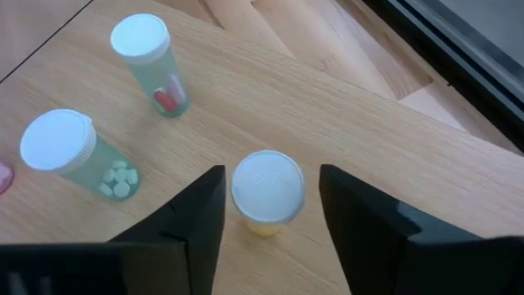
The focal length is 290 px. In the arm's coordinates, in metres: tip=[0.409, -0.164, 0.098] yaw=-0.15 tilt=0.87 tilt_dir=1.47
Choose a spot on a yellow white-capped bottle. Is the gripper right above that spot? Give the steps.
Yellow white-capped bottle: at (268, 191)
Where the gripper would land: (279, 178)
Offset right in the picture ≈ -0.004 m
Offset up in the picture ≈ -0.007 m
Picture right, in the arm's axes = (cos(yaw), sin(yaw)) = (cos(-0.15), sin(-0.15)) = (0.989, -0.149)
Picture up, in the arm's axes = (-sin(yaw), cos(yaw)) = (0.149, 0.989)
Move = offset right × picture right + offset up × picture up = -0.004 × (0.989, -0.149) + (-0.007) × (0.149, 0.989) = (-0.005, -0.006) m
Goal = tip + move = (0.409, -0.164) + (-0.005, -0.006) = (0.404, -0.170) m
Distance to move = √((-0.005)² + (-0.006)²) = 0.008 m
Lined up (within 0.02 m)? 0.008 < 0.02, so yes
